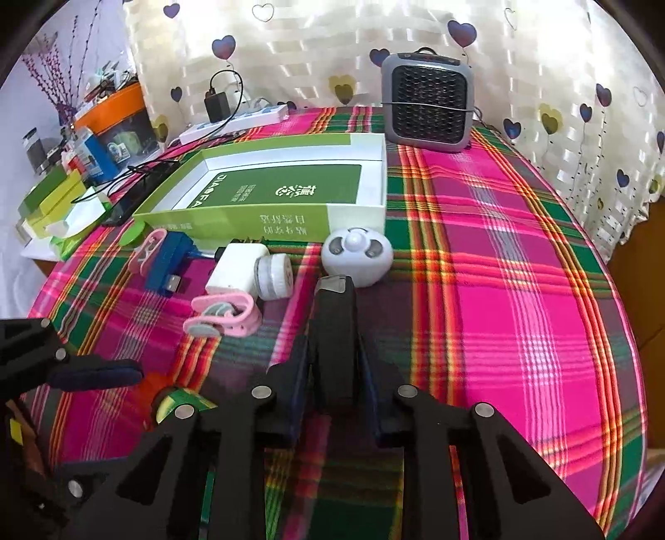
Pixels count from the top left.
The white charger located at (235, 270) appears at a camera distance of 6 in.
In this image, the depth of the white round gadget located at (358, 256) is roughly 6 in.
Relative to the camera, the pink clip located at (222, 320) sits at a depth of 5 in.
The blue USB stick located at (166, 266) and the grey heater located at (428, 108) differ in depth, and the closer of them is the blue USB stick.
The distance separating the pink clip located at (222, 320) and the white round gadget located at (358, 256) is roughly 3 in.
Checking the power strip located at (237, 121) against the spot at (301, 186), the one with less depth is the spot at (301, 186).
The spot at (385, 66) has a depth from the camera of 9 in.
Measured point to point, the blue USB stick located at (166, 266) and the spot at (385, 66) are 13 in apart.
